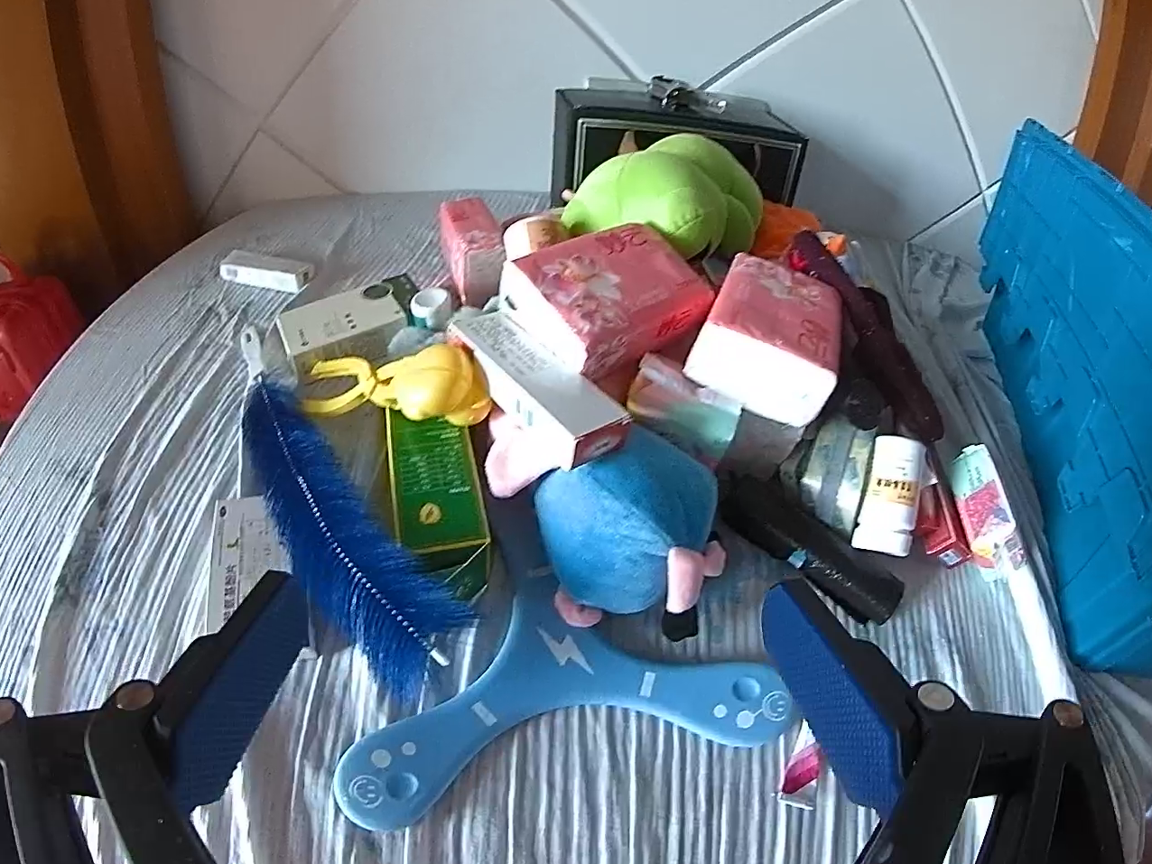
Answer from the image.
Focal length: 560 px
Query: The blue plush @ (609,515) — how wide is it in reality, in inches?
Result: 4 in
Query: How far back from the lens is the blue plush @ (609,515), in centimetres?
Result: 28 cm
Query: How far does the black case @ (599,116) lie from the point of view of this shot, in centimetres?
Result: 47 cm
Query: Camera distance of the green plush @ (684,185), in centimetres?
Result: 37 cm
